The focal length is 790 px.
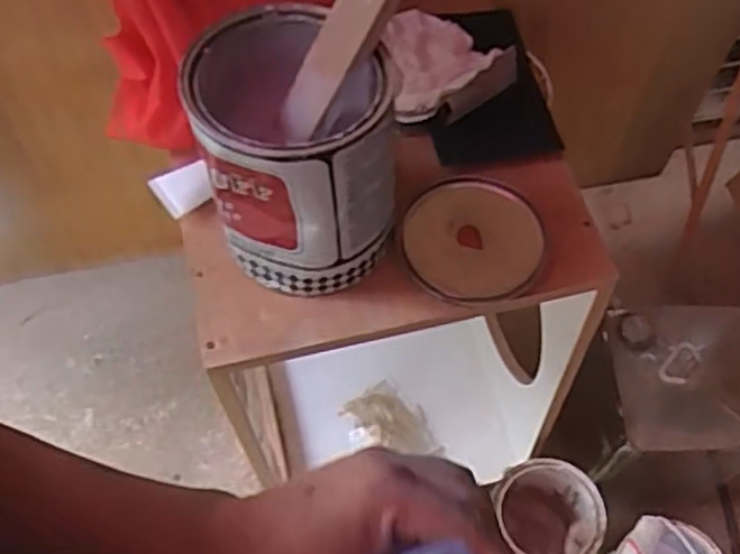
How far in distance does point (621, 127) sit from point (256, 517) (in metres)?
1.14

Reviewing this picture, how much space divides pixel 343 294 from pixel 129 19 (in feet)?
1.21

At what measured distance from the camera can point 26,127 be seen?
1048 millimetres

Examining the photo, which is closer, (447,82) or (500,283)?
(500,283)

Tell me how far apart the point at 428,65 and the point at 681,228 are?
2.615ft

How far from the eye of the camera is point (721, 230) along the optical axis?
139.3 cm

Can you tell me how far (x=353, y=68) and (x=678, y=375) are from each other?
2.220 feet

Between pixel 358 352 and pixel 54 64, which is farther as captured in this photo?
pixel 358 352

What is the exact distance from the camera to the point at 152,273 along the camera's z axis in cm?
153.7

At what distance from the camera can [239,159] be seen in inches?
25.32

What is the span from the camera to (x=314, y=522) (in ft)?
1.10

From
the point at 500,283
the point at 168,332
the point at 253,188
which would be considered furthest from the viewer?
the point at 168,332

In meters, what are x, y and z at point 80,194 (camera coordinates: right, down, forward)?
(-0.373, -0.105, 1.107)

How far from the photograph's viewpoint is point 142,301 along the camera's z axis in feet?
5.09

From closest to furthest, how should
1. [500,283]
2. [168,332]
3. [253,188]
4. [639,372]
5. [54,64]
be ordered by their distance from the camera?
[253,188] → [500,283] → [54,64] → [639,372] → [168,332]

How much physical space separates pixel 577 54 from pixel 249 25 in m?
0.63

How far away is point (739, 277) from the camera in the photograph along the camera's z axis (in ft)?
4.53

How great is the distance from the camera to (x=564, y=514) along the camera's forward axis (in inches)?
46.79

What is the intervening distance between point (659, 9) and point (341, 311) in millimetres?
719

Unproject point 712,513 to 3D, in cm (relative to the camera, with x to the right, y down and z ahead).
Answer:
(58.7, 40.6, 127.2)

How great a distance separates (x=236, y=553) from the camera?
351 millimetres

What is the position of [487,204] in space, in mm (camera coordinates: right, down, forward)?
(125, -75, 822)
